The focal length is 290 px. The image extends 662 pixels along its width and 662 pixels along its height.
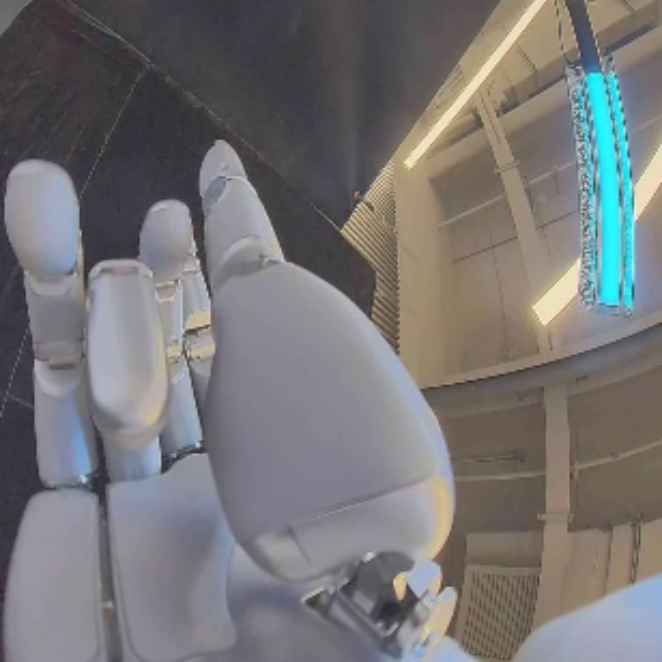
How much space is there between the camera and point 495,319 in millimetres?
2367

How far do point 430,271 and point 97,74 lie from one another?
2375 millimetres

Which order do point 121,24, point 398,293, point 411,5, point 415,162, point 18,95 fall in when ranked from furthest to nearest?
point 415,162 → point 398,293 → point 411,5 → point 121,24 → point 18,95

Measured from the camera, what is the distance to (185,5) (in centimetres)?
55.0

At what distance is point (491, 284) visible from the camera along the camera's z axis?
2.481 metres

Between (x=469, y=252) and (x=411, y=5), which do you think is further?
(x=469, y=252)

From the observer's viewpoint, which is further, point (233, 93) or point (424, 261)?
point (424, 261)

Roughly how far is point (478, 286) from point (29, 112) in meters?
3.002

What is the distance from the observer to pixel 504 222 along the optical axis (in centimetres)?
257.4

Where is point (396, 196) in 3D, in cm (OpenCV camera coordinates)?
(52.0, -78.7, 209.8)

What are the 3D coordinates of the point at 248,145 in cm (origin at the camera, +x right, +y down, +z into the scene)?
(-27.3, -52.0, 89.2)

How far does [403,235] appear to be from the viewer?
2.048 m

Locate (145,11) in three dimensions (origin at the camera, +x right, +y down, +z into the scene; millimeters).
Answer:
(-507, -754, 506)

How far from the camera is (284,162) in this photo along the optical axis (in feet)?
3.434

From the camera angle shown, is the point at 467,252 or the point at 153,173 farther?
the point at 467,252

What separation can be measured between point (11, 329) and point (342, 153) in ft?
4.004

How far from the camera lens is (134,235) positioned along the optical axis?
576 millimetres

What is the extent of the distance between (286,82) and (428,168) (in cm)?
243.7

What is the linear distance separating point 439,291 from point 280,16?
82.92 inches

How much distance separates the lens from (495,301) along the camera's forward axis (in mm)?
2413

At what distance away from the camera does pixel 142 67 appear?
593mm

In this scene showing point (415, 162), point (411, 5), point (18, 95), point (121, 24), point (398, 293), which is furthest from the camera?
point (415, 162)

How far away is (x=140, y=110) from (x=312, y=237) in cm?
69.2
